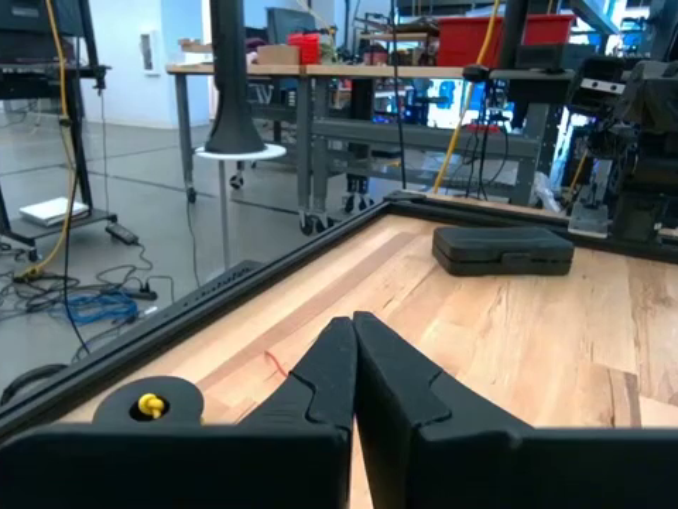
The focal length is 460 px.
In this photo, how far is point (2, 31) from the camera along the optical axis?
6.883 feet

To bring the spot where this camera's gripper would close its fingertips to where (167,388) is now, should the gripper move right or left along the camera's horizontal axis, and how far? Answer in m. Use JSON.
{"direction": "left", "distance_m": 0.120}

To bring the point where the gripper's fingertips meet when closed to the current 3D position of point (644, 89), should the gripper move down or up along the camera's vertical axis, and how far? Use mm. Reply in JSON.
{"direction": "up", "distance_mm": 176}

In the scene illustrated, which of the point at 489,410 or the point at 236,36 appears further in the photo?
the point at 236,36

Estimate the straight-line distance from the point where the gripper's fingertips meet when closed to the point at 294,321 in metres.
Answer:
0.35

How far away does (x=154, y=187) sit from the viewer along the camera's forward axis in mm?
3799

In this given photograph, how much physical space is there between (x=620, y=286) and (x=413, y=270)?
24.7 centimetres

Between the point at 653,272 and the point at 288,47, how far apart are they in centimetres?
252.1

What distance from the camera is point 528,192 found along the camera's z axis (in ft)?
7.40

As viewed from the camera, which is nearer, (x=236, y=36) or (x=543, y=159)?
(x=236, y=36)

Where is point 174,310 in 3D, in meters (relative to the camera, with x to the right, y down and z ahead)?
(-0.157, 0.053, 0.427)

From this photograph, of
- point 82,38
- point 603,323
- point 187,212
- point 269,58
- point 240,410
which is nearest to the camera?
point 240,410

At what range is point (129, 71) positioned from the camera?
18.429 ft

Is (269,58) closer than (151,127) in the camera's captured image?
Yes

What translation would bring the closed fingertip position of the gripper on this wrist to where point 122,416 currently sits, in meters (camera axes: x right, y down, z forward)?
(-0.137, 0.080, 0.162)

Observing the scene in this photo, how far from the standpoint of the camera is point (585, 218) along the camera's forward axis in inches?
28.81

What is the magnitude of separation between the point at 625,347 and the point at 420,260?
0.817ft

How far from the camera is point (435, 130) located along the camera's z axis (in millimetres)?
2302

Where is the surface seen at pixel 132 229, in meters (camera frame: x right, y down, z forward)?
(-1.323, -0.157, 2.838)

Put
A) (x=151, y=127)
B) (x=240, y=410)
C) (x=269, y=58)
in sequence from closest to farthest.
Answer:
(x=240, y=410)
(x=269, y=58)
(x=151, y=127)

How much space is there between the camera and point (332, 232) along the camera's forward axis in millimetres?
660

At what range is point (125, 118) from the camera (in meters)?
5.83

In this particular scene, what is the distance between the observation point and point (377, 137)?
258.9cm

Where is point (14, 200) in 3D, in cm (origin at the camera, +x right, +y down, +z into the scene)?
(-215.4, -36.1, 289.0)

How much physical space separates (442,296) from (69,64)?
245.8 centimetres

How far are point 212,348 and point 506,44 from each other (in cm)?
98.1

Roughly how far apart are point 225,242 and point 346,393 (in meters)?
2.16
